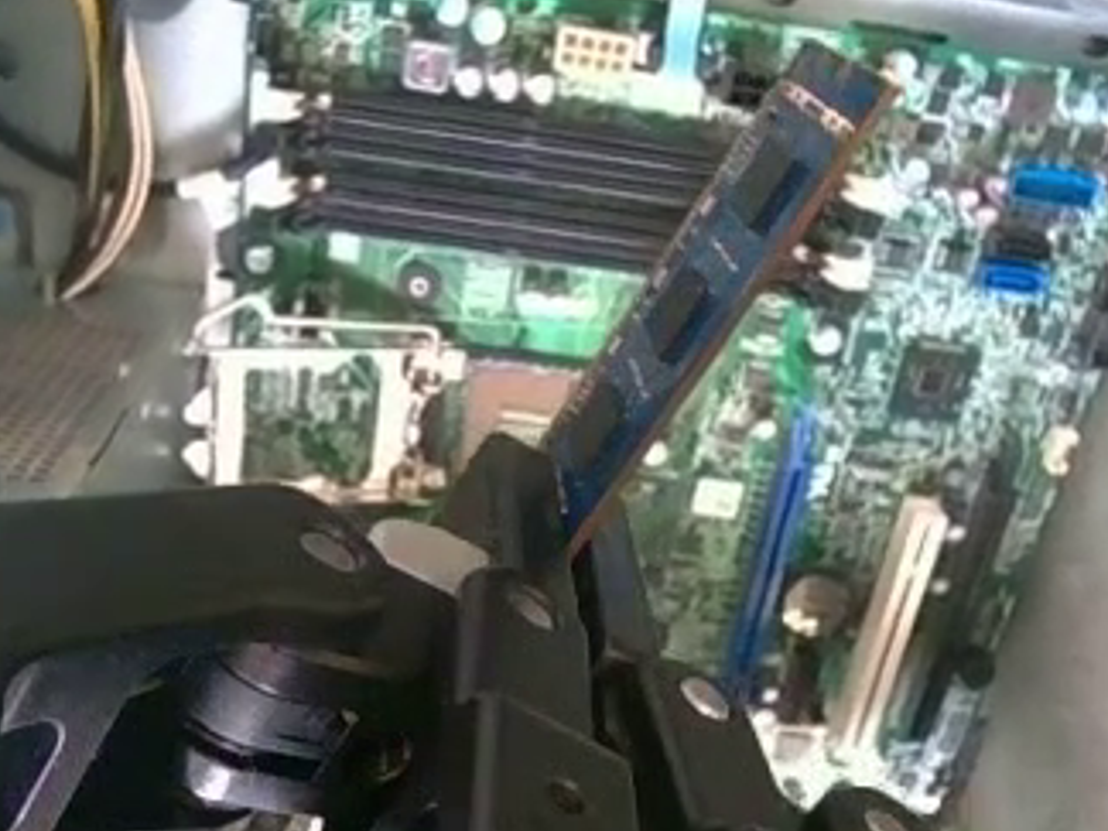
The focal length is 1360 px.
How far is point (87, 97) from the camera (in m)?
0.347
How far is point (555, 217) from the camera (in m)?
0.357
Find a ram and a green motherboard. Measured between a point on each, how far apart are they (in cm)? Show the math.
Ram: at (719, 312), depth: about 13.4 cm
Green motherboard: at (942, 364), depth: about 38.1 cm
Difference in the image plane: about 10.9 cm
Depth difference = 38.1 - 13.4 = 24.7 cm
Total distance = sqrt(difference in the image plane^2 + depth difference^2) = sqrt(10.9^2 + 24.7^2) = 27.0 cm
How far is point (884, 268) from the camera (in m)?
0.368
